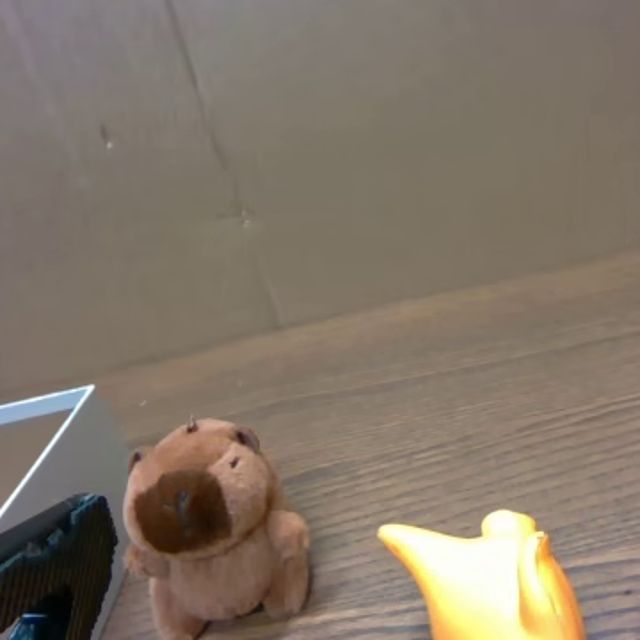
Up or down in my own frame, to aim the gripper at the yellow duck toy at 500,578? Down
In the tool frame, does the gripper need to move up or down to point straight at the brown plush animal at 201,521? Down
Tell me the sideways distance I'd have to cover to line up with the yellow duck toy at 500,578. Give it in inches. Right 1.9 inches
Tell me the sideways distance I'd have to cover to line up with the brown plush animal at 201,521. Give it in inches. Left 3.2 inches
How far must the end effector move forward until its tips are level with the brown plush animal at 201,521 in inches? Approx. 5.0 inches
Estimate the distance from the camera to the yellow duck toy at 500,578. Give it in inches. Approx. 8.9 inches
